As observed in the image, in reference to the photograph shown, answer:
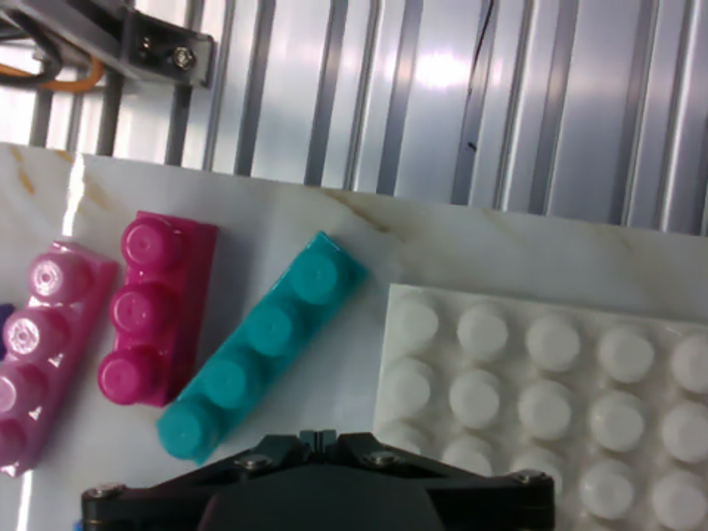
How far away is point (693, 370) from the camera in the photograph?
30.4 cm

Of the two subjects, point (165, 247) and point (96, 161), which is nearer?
point (165, 247)

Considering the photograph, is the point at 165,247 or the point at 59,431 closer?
the point at 165,247

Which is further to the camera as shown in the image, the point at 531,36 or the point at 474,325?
the point at 531,36

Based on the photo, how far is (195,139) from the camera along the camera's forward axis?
367mm

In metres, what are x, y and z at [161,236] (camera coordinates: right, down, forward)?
(-0.090, -0.013, 0.309)

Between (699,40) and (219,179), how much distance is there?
0.851 ft

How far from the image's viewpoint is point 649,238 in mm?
345

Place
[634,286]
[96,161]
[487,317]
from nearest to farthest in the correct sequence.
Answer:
[487,317] → [634,286] → [96,161]

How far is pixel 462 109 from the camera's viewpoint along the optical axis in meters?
0.356

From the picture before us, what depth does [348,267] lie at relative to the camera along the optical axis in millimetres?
316

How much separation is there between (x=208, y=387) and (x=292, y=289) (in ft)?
0.195

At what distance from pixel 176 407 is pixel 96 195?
0.136 m

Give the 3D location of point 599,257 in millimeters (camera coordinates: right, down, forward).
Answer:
(125, -4, 347)

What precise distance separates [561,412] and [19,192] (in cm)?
31.0

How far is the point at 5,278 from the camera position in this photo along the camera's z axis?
373 millimetres

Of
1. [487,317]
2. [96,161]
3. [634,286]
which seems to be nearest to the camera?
[487,317]

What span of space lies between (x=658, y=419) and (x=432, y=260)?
0.129 m

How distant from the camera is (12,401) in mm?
333

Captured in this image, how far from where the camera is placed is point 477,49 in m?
0.355

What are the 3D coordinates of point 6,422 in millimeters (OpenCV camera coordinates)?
(-182, 82, 344)

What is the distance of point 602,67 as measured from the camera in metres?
0.350

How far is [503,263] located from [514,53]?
0.110m
